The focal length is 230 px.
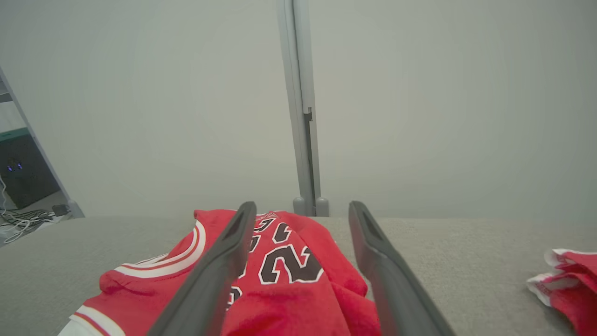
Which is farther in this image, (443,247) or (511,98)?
(511,98)

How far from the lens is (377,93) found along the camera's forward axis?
54.7cm

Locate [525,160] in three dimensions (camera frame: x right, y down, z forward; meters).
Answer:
(0.551, -0.062, 0.533)

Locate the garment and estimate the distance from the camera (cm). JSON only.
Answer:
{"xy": [289, 275], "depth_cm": 19.3}

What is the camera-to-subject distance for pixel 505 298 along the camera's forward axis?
0.210 meters

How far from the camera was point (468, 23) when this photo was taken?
1.500 feet

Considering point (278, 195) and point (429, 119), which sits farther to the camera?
point (278, 195)

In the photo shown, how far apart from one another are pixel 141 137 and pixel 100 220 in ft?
1.142

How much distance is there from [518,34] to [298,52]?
467 mm

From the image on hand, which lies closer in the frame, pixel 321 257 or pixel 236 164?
pixel 321 257

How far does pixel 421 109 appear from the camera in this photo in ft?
1.775

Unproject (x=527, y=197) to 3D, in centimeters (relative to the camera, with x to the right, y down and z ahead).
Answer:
(58.8, 2.8, 56.4)

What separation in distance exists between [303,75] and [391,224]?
42.0 cm

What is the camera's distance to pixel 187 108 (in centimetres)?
65.4

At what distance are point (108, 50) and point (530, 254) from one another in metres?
0.997

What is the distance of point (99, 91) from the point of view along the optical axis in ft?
2.234

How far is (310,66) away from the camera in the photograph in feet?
1.822

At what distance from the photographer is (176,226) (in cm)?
40.4
